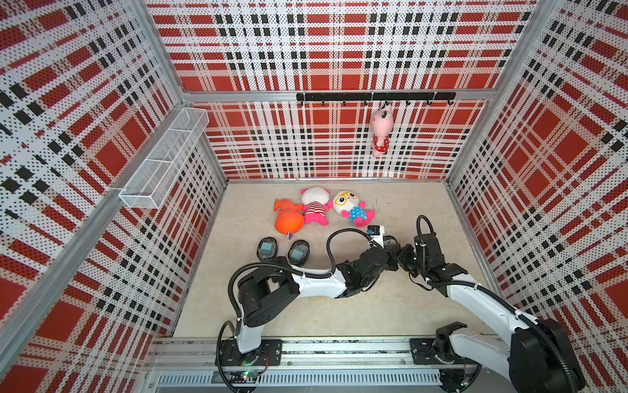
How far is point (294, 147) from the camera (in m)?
1.14
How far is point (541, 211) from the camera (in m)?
0.75
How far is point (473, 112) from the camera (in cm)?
99.1
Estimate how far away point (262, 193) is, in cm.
120.4
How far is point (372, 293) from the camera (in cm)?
87.5
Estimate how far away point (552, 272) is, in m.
0.71
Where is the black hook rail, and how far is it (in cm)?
(322, 97), 90.1 cm
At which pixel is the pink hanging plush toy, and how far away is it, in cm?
(381, 122), 91.9 cm
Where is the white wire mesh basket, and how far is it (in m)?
(177, 141), 0.838 m
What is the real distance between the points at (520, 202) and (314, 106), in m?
0.83
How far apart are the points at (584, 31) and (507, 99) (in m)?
0.27
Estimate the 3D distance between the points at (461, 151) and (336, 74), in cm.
69.5
